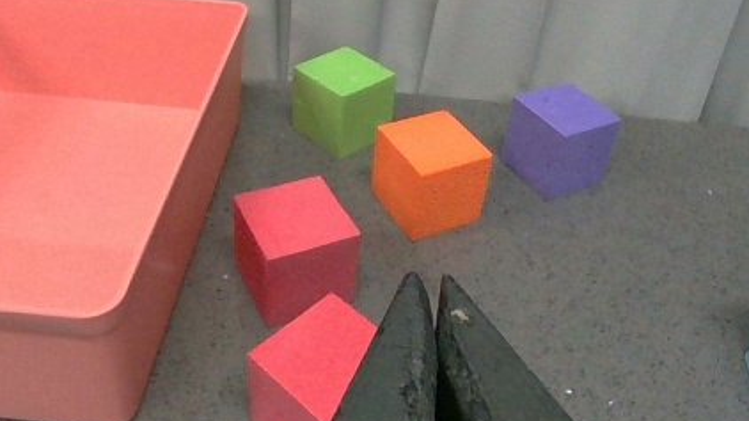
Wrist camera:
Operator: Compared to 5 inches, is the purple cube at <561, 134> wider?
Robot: No.
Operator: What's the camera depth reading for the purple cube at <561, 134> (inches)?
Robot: 20.5 inches.
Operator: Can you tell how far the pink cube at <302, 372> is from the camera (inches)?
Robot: 13.1 inches.
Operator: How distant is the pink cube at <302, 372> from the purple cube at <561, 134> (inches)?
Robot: 11.2 inches.
